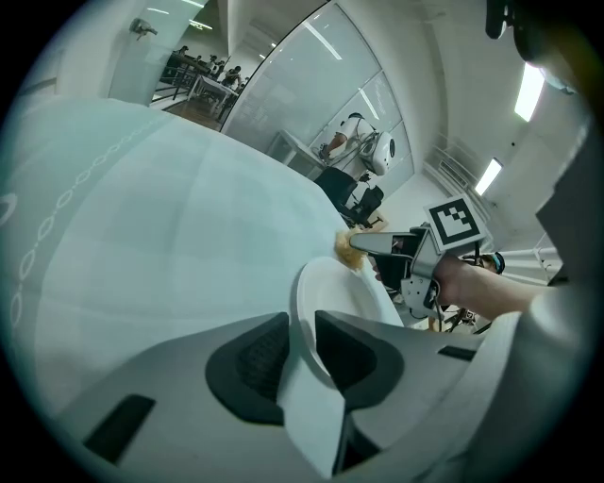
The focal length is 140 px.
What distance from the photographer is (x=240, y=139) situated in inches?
53.14

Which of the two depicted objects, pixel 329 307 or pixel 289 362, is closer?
pixel 289 362

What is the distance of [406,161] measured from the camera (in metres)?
2.683

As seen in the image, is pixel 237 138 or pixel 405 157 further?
pixel 405 157

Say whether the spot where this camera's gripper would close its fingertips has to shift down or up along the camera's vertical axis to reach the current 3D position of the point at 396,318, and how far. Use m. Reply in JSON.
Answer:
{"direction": "down", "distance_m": 0.121}

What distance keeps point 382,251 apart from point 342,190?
1.318m

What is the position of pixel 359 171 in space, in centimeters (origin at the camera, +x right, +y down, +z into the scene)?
(55.6, -64.8, 121.5)

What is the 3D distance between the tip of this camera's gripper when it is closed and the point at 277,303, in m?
0.027

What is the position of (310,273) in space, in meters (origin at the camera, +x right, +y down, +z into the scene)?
(0.012, 0.036, 0.151)

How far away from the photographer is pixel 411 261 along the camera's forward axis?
0.183 meters

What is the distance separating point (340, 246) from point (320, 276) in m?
0.114

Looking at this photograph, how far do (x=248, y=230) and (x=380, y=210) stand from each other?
4728 millimetres

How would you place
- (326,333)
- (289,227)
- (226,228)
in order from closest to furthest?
(326,333) → (226,228) → (289,227)

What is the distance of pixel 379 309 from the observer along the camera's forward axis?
0.222 meters

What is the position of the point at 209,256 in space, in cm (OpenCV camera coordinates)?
(-6.9, 1.2, 9.7)

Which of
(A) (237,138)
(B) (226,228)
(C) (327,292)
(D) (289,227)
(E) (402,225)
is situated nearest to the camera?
(B) (226,228)

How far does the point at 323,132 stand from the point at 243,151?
1916 mm

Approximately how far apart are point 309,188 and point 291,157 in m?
1.104

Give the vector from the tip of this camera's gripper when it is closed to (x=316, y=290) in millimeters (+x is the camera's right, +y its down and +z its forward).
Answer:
(9, 0, 35)

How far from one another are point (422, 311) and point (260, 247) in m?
0.215

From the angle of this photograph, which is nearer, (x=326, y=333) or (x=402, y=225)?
(x=326, y=333)

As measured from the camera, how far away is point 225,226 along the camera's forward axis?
123 millimetres

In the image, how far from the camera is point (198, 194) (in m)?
0.120

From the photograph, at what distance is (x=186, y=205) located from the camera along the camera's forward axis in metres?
0.105

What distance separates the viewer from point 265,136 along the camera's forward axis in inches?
56.56

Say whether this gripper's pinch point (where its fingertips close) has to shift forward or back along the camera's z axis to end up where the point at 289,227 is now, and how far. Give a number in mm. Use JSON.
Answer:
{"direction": "forward", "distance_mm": 84}

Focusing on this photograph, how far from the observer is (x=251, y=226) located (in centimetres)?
14.6
